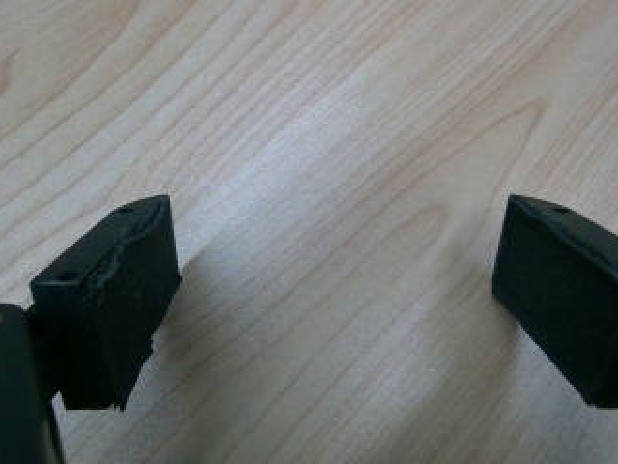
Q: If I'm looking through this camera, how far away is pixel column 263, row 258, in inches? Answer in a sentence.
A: The camera is separated from pixel column 263, row 258 by 4.1 in.
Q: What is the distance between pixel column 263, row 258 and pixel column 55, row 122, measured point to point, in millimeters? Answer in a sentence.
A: The distance from pixel column 263, row 258 to pixel column 55, row 122 is 76 mm.
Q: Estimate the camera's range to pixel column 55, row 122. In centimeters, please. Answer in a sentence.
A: Along the camera's viewing axis, pixel column 55, row 122 is 12.2 cm out.
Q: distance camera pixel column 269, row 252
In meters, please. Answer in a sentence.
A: Looking through the camera, pixel column 269, row 252 is about 0.105 m away.
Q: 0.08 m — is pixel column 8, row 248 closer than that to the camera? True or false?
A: False
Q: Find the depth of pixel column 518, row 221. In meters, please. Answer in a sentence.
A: Pixel column 518, row 221 appears at a camera distance of 0.085 m.
